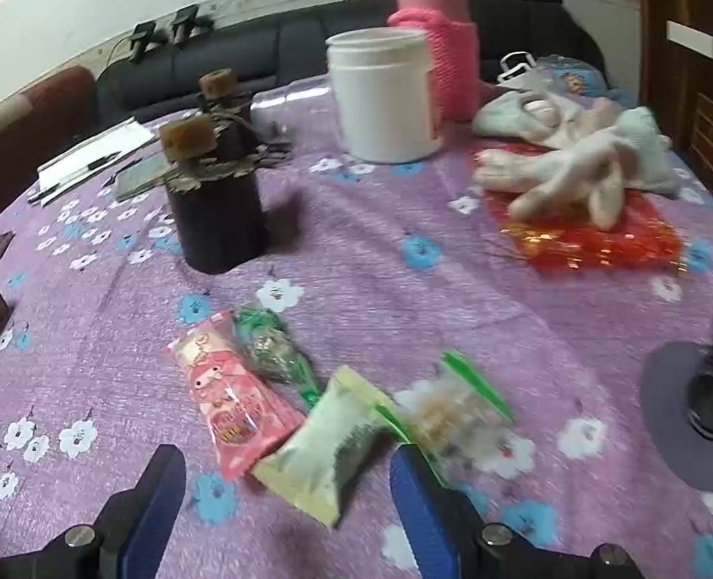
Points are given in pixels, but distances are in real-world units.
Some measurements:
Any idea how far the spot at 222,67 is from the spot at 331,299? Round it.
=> about 53 inches
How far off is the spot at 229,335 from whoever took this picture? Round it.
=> about 8 inches
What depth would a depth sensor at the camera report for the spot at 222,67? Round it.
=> about 49 inches
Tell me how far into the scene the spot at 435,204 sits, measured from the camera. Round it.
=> about 11 inches
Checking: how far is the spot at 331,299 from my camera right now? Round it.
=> about 9 inches
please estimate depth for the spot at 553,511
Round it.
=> about 5 inches
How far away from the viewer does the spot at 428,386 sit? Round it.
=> about 7 inches
